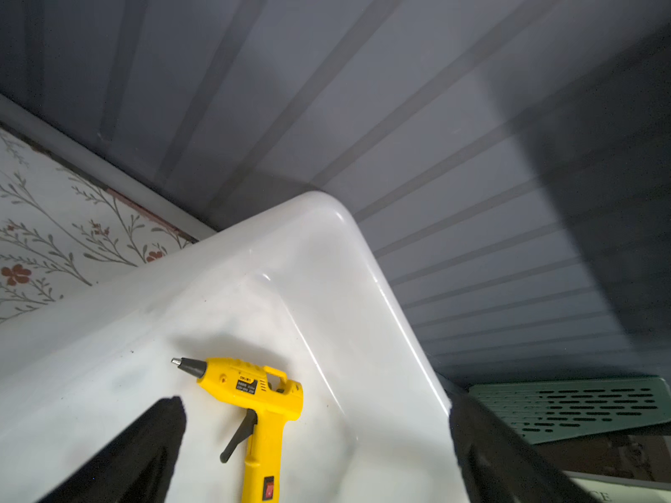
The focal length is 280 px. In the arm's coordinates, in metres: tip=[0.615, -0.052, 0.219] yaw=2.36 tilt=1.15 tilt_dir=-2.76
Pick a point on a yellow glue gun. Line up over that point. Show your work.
Yellow glue gun: pixel (233, 379)
Where the gripper would land: (152, 420)
Error right in the picture: about 0.050 m
Error up in the picture: about 0.029 m
Picture right, in the arm's axes = (cos(yaw), sin(yaw)) = (cos(2.36), sin(2.36)) = (-0.710, 0.704)
Picture up, in the arm's axes = (-sin(yaw), cos(yaw)) = (-0.704, -0.710)
Move = error right * picture right + error up * picture up = 0.050 * (-0.710, 0.704) + 0.029 * (-0.704, -0.710) = (-0.056, 0.015) m
Goal = tip + move = (0.615, -0.052) + (-0.056, 0.015) = (0.559, -0.037) m
Length of the move = sqrt((-0.056)^2 + 0.015^2) = 0.058 m
Lined up before the move (within 0.02 m)? 0.058 >= 0.02, so no
